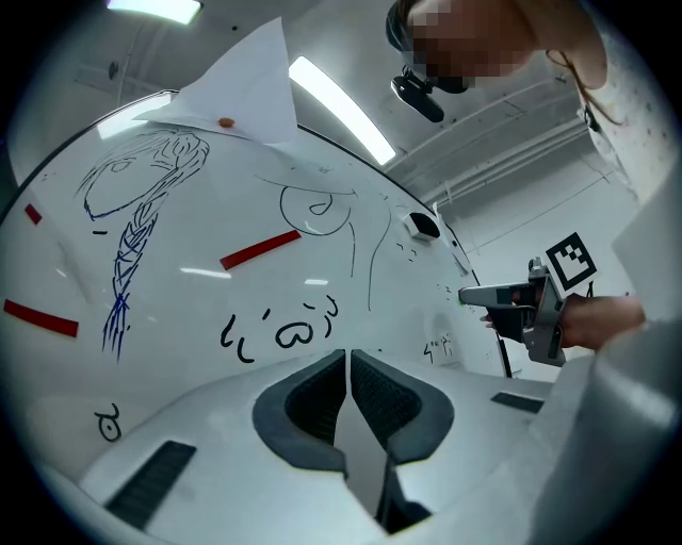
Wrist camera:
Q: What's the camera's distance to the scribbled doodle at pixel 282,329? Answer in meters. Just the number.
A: 0.111
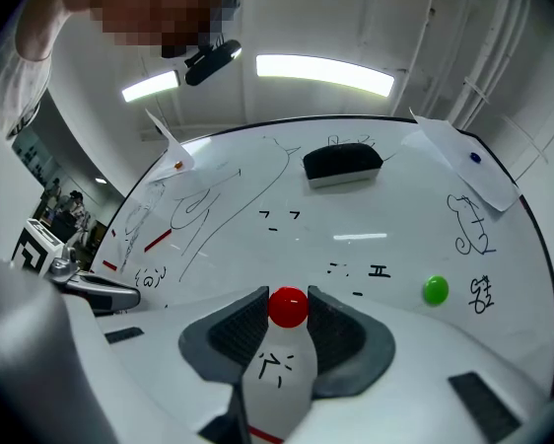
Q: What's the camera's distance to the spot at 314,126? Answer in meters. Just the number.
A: 0.325
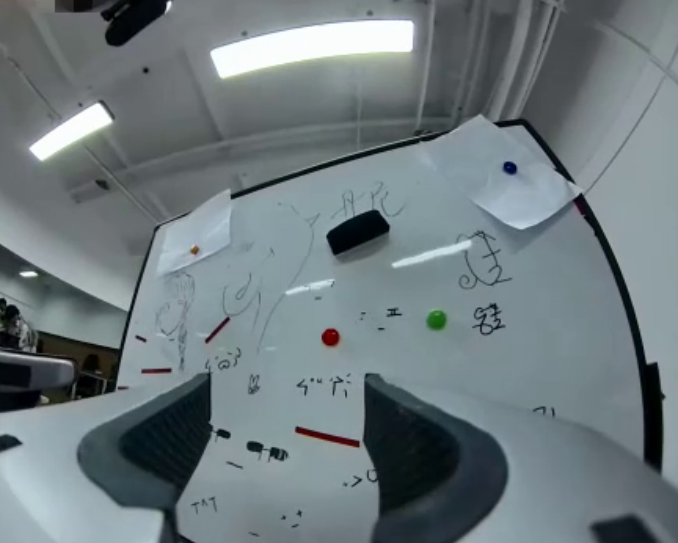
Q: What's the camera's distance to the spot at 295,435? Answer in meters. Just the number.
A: 0.343
